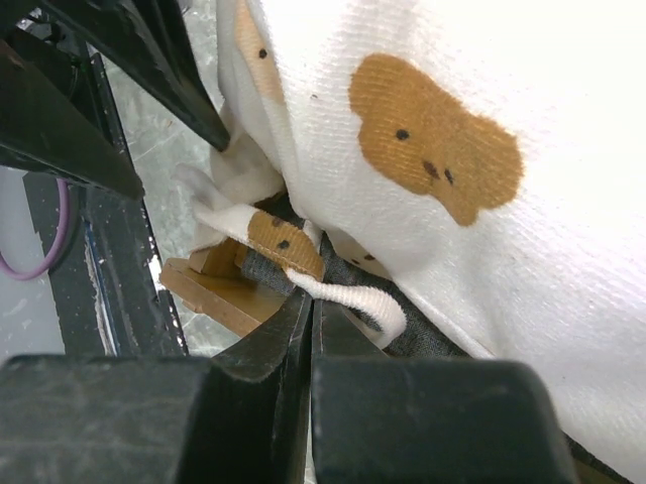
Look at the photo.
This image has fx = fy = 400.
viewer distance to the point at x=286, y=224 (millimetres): 128
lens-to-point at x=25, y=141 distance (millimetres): 134
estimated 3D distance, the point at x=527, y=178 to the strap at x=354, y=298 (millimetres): 66
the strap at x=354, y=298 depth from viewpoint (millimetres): 116
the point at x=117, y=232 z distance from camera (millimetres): 336
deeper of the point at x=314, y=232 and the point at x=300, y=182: point at x=314, y=232
